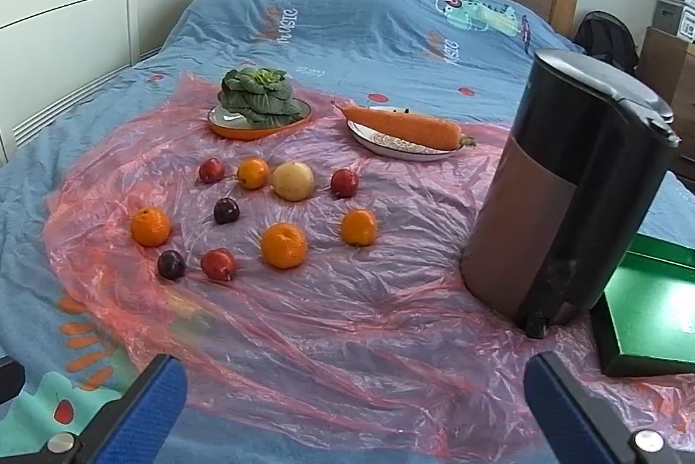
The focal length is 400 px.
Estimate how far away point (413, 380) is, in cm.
29.0
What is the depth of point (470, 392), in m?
0.278
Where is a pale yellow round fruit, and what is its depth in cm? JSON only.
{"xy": [294, 177], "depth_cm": 46.8}
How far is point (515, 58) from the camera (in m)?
1.191
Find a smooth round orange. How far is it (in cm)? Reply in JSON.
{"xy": [282, 244], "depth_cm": 37.5}
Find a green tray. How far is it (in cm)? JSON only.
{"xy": [675, 309], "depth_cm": 37.1}
